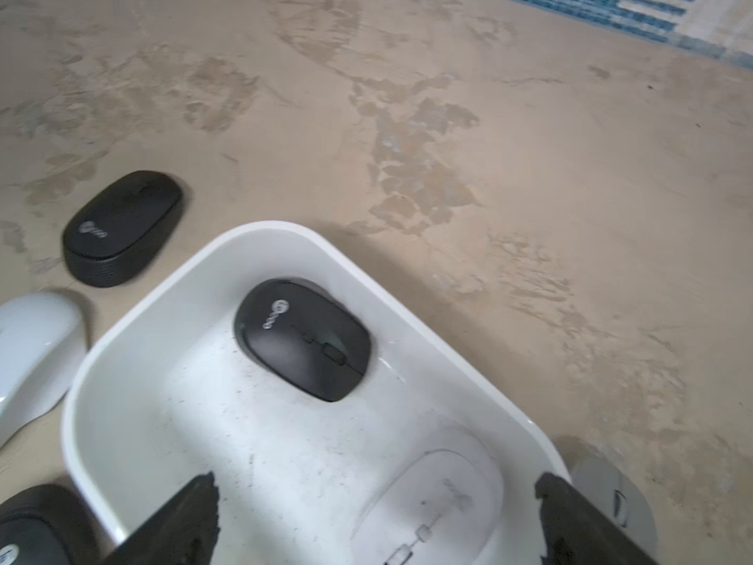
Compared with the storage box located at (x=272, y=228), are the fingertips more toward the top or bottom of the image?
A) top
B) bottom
B) bottom
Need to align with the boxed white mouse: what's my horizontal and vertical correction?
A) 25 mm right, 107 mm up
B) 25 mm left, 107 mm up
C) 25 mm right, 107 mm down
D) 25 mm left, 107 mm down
C) 25 mm right, 107 mm down
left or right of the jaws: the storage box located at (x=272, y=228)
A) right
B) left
B) left
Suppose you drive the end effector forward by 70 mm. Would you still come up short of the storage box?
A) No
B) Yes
B) Yes
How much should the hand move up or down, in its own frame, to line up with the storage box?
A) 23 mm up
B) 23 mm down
A) 23 mm up
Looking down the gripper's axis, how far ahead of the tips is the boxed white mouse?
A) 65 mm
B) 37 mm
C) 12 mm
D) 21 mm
A) 65 mm
